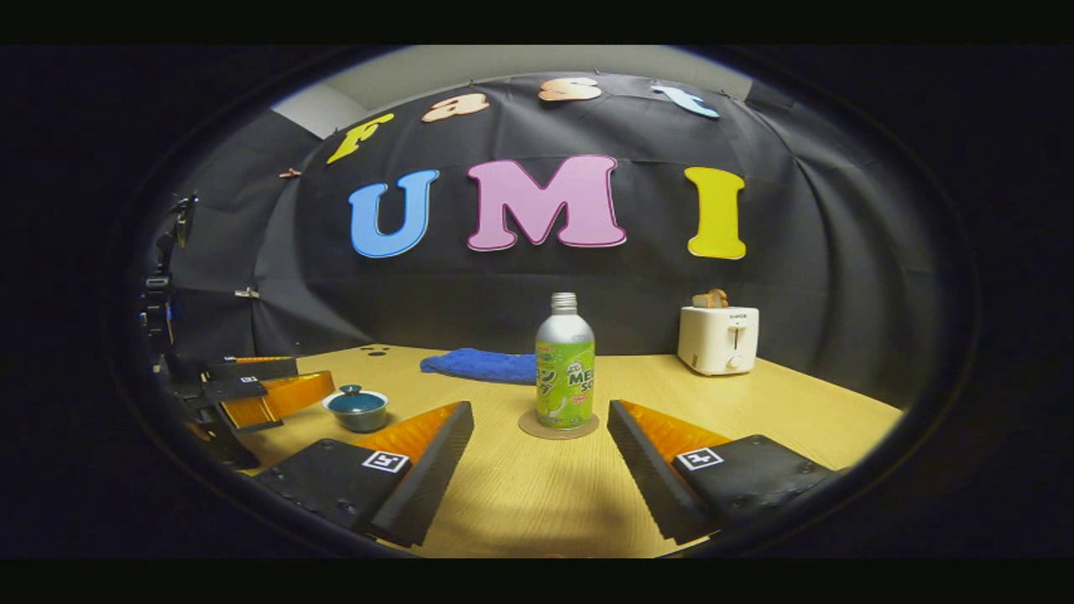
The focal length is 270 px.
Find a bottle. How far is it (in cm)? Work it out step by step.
Location: (565, 355)
Edge pixels: (535, 360), (593, 360)
Size in the image = 593 − 535 = 58 px
Real size ≈ 6.2 cm
Depth = focal length × real size / size in the image = 270 × 6.2 / 58 = 28.9 cm
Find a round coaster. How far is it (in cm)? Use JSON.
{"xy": [534, 429], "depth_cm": 28.9}
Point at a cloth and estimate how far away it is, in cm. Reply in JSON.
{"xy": [471, 363], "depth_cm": 52.1}
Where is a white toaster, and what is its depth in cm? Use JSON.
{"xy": [717, 330], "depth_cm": 41.6}
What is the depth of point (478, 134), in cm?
56.1
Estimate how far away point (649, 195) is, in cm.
53.5
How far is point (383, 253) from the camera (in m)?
0.624
